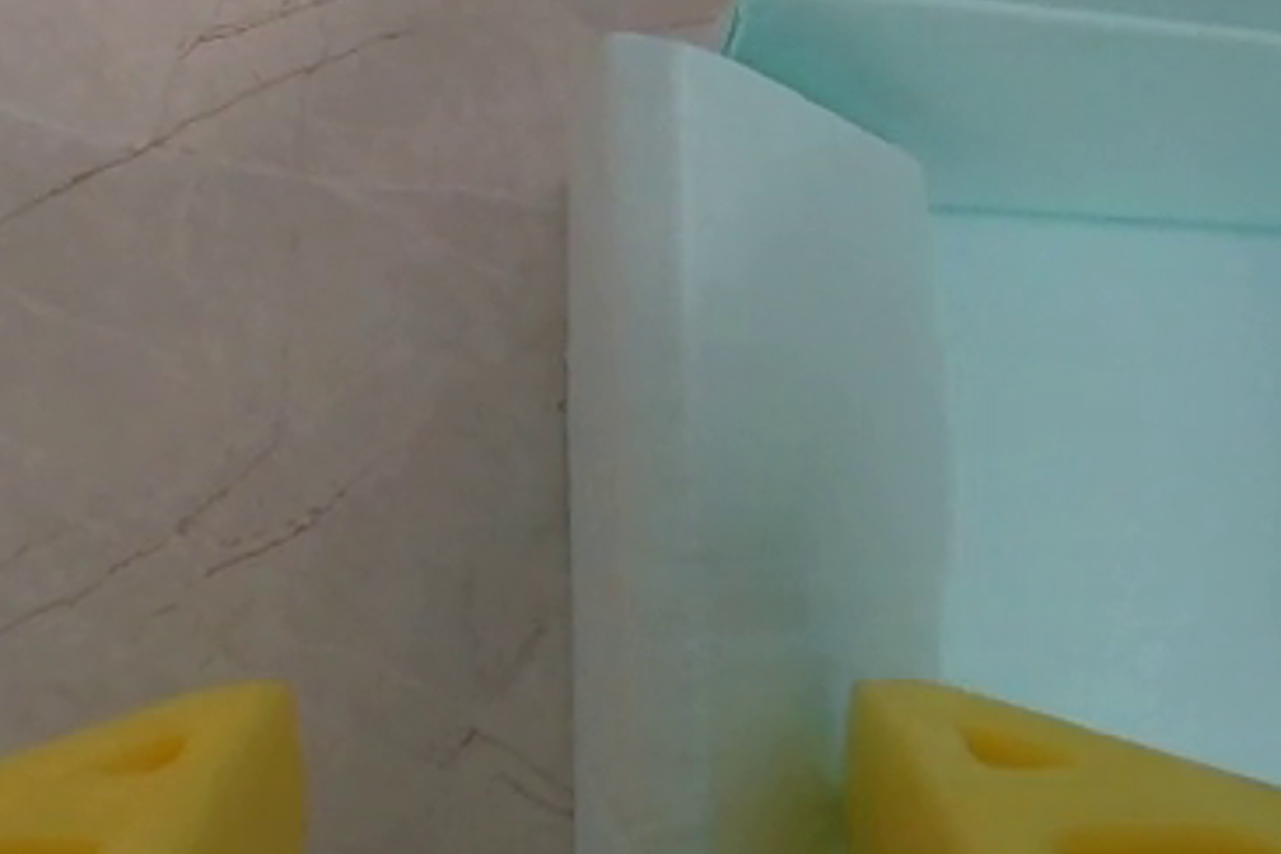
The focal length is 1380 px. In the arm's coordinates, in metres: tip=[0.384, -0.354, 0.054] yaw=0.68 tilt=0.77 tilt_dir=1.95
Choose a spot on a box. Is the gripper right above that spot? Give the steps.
Box: pixel (1135, 309)
Spot straight below the gripper: (573, 755)
Error right in the image: about 0.065 m
Error up in the image: about 0.039 m
Image right, in the arm's axes = (cos(yaw), sin(yaw)) = (cos(0.68), sin(0.68)) = (0.778, 0.629)
Image up, in the arm's axes = (-sin(yaw), cos(yaw)) = (-0.629, 0.778)
Move = error right * image right + error up * image up = 0.065 * (0.778, 0.629) + 0.039 * (-0.629, 0.778) = (0.026, 0.071) m
Goal = tip + move = (0.384, -0.354) + (0.026, 0.071) = (0.410, -0.283) m
Length of the move = sqrt(0.026^2 + 0.071^2) = 0.076 m
Lined up (within 0.02 m)? 0.076 >= 0.02, so no
